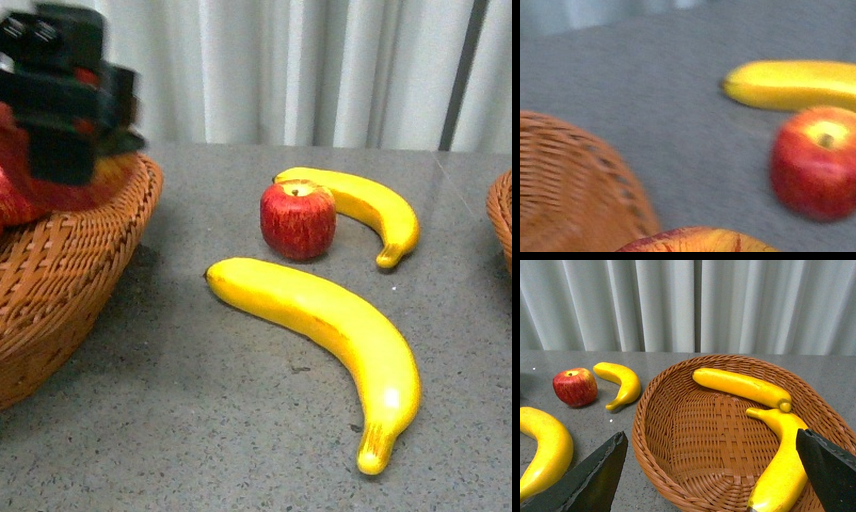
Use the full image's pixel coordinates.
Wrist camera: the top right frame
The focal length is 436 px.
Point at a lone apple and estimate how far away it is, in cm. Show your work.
Location: (827, 160)
Edge pixels: (807, 217), (843, 109)
Span in the image = sqrt((843 - 807)^2 + (217 - 109)^2) = 114 px
Real span: about 7.3 cm
Depth = focal length * real span / span in the image = 436 * 7.3 / 114 = 27.9 cm
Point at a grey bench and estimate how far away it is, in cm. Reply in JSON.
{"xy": [658, 69], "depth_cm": 42.1}
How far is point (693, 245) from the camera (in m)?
0.08
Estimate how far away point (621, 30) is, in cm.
47.2
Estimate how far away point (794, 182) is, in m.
0.27
